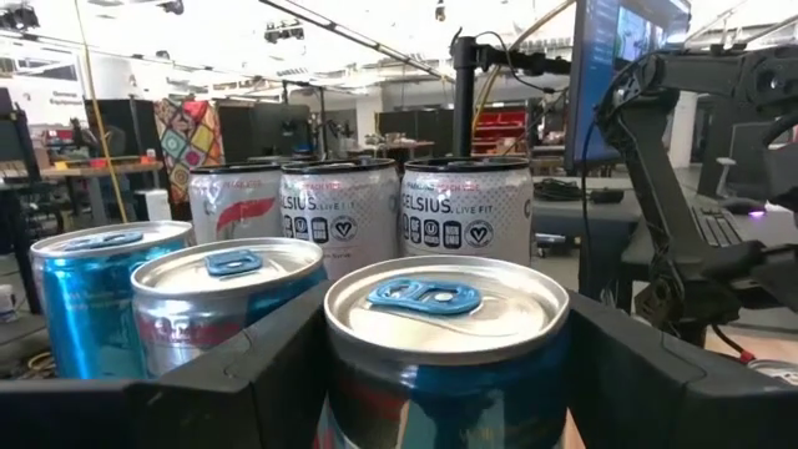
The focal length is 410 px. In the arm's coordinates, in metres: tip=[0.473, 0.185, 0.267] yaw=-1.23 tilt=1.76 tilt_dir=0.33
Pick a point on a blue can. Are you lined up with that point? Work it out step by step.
Blue can: pixel (448, 299)
Where the gripper would land, going straight down: (439, 298)
Error right in the picture ≈ 0.001 m
Error up in the picture ≈ -0.022 m
Picture right, in the arm's axes = (cos(yaw), sin(yaw)) = (cos(-1.23), sin(-1.23)) = (0.334, -0.942)
Picture up, in the arm's axes = (-sin(yaw), cos(yaw)) = (0.942, 0.334)
Move = error right × picture right + error up × picture up = 0.001 × (0.334, -0.942) + (-0.022) × (0.942, 0.334) = (-0.020, -0.008) m
New position = tip + move = (0.473, 0.185) + (-0.020, -0.008) = (0.453, 0.177) m
Length of the move = √((-0.020)² + (-0.008)²) = 0.022 m
Lined up (within 0.02 m)? 0.022 ≥ 0.02, so no
